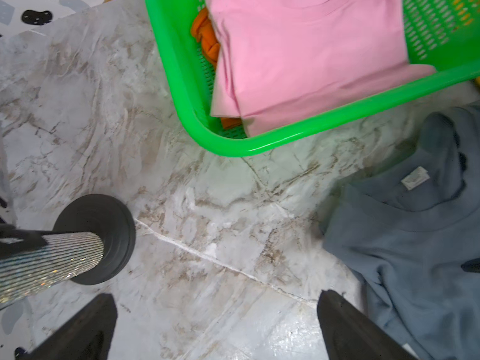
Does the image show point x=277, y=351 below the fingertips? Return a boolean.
true
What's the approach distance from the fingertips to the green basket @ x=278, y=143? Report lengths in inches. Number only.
5.4
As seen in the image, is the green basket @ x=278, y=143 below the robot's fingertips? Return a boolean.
false
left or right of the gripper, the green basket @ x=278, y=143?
right
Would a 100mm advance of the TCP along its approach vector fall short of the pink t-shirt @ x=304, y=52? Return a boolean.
true
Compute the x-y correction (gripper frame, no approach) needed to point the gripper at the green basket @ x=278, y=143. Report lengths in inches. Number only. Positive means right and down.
[2.3, -1.0]
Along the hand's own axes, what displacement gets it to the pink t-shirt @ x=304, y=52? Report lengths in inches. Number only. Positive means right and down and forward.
[4.5, -4.1, 10.2]
